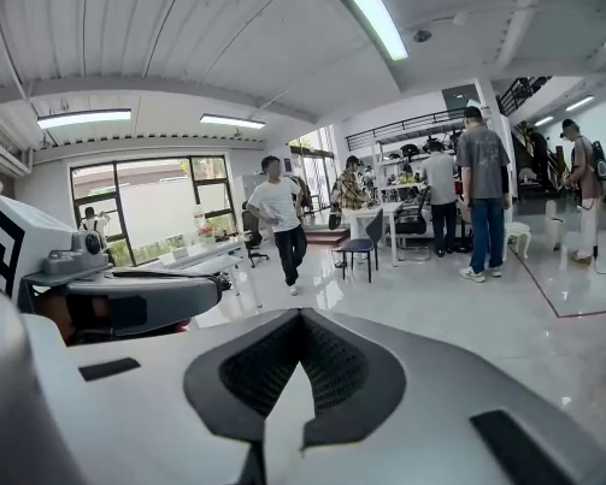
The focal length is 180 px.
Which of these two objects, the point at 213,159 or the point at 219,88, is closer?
the point at 219,88

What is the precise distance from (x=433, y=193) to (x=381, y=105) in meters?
2.132

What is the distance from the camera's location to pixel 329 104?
2997 millimetres

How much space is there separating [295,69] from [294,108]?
1263mm

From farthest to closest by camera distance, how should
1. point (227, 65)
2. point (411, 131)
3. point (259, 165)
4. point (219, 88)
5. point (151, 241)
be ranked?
point (259, 165) → point (151, 241) → point (411, 131) → point (219, 88) → point (227, 65)

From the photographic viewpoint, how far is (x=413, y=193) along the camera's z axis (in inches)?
112.94

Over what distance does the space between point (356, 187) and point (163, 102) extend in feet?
10.515

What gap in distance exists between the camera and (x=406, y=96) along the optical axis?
2.384m

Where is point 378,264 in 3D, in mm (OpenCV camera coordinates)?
(1066, 319, 2455)

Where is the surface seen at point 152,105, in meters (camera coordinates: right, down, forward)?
(-2.247, -1.952, 1.750)

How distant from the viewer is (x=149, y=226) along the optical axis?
3176mm

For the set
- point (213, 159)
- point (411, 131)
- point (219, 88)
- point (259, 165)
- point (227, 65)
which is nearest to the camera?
point (227, 65)

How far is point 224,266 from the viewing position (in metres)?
1.736

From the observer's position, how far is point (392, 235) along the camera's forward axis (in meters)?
2.167

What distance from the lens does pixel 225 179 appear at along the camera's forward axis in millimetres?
4428

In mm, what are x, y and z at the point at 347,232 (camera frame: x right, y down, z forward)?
(996, -208, 3986)

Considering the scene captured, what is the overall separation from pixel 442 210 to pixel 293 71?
277.2 centimetres

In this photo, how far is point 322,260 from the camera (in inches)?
119.54

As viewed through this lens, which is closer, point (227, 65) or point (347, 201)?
point (227, 65)

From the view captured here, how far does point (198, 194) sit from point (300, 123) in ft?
9.951

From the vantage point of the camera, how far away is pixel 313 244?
4030 mm

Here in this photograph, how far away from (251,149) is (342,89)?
305.7 centimetres

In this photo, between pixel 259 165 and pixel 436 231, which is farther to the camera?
pixel 259 165
